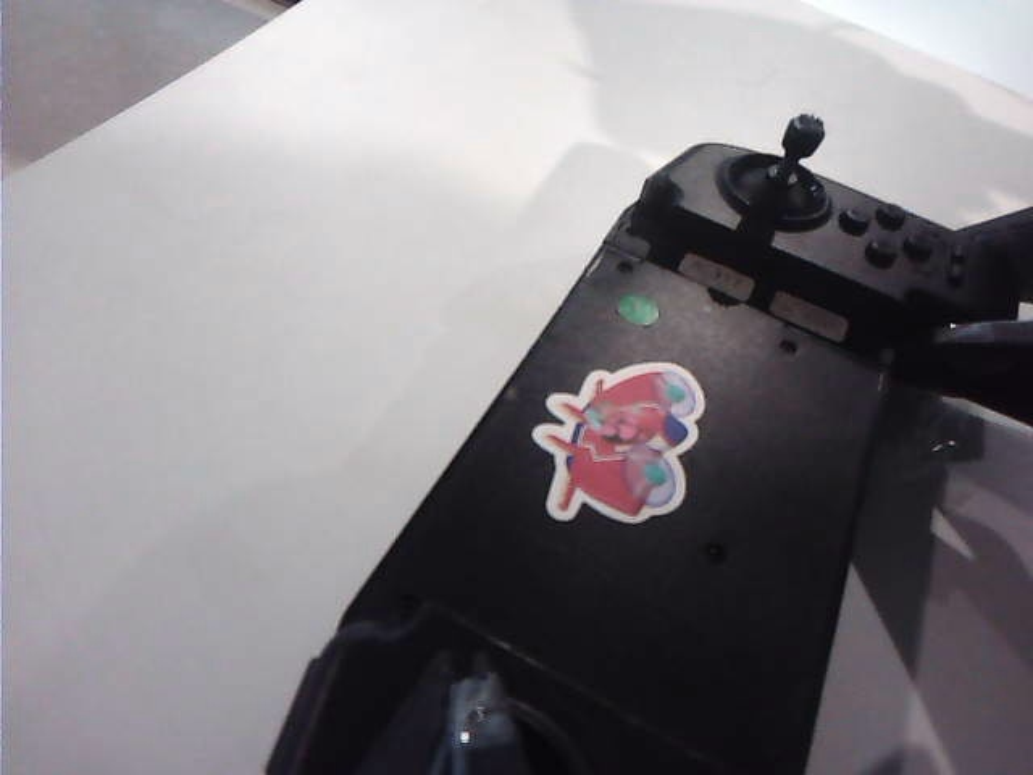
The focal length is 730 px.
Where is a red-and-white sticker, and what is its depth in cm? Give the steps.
Position in the image: (622, 436)
Opposite edges: (538, 443), (693, 443)
Apparent size = 693 - 538 = 155 px
True size ≈ 3.5 cm
Depth = focal length × true size / apparent size = 730 × 3.5 / 155 = 16.5 cm
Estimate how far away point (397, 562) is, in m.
0.132
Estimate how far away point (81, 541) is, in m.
0.150
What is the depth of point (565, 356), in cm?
16.9
